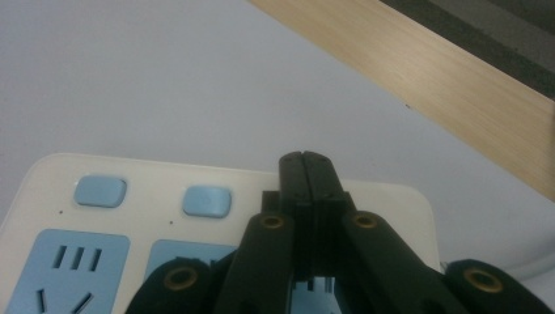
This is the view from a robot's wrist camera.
the point at (x=395, y=56)/the pale blue switch buttons at pixel (x=206, y=200) closer to camera = The pale blue switch buttons at pixel (x=206, y=200)
farther item, the power strip at pixel (x=216, y=229) vs the point at (x=479, y=168) = The point at (x=479, y=168)
relative depth the point at (x=477, y=97) wrt the point at (x=130, y=191) = 99mm
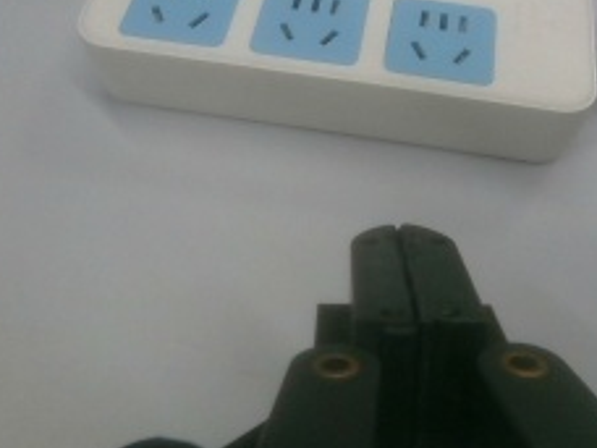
the point at (x=106, y=95)/the strip at pixel (x=344, y=32) closer to camera = The strip at pixel (x=344, y=32)
farther item, the point at (x=174, y=237) vs the point at (x=166, y=412) = The point at (x=174, y=237)
